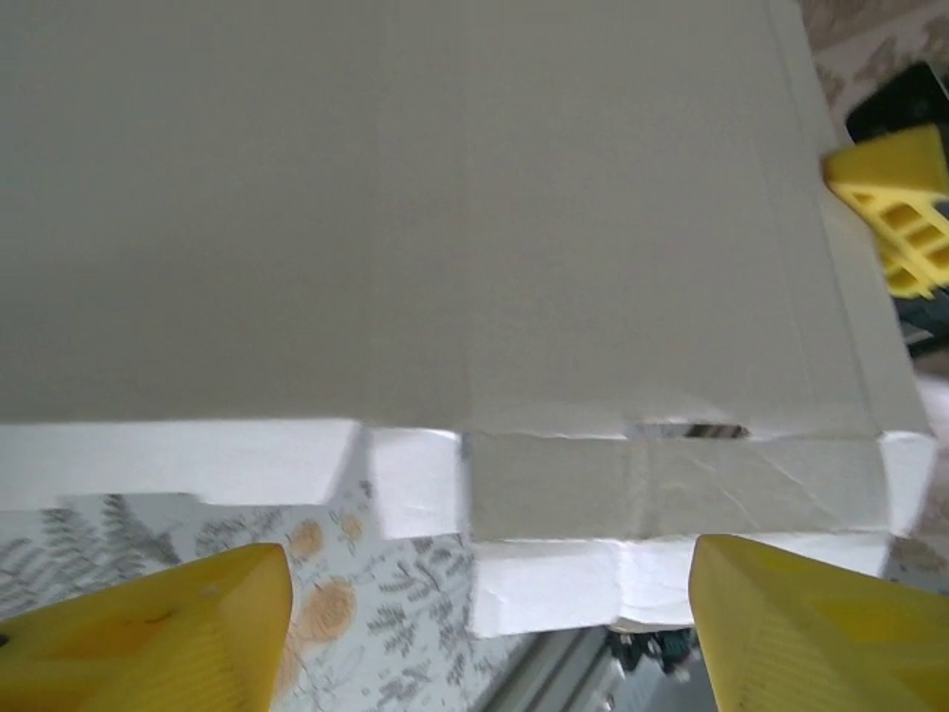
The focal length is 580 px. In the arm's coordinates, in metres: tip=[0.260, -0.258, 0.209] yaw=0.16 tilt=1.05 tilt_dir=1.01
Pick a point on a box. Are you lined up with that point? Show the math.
Box: pixel (539, 229)
Spot straight below the gripper: (105, 536)
Error right in the picture: about 0.057 m
Error up in the picture: about 0.092 m
Picture right, in the arm's axes = (cos(yaw), sin(yaw)) = (cos(0.16), sin(0.16)) = (0.987, 0.159)
Picture up, in the arm's axes = (-sin(yaw), cos(yaw)) = (-0.159, 0.987)
Move = error right * picture right + error up * picture up = 0.057 * (0.987, 0.159) + 0.092 * (-0.159, 0.987) = (0.042, 0.100) m
Goal = tip + move = (0.260, -0.258) + (0.042, 0.100) = (0.302, -0.158) m
Distance to move = sqrt(0.042^2 + 0.100^2) = 0.108 m
Lined up (within 0.02 m)? 0.108 >= 0.02, so no
